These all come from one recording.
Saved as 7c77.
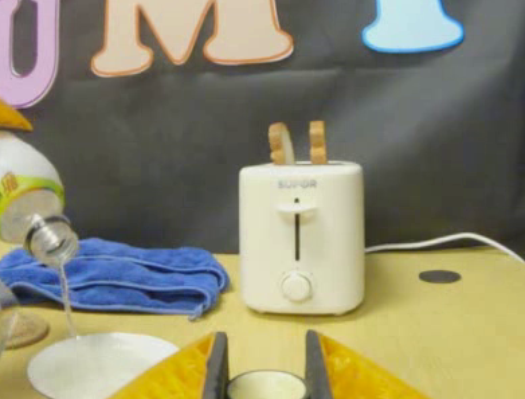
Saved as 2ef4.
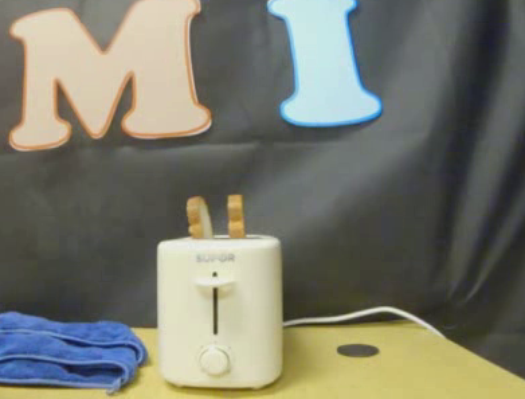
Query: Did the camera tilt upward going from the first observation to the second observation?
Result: yes
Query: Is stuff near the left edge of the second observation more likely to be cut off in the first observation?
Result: no
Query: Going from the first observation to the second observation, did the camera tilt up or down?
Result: up
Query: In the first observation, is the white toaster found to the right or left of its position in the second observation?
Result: right
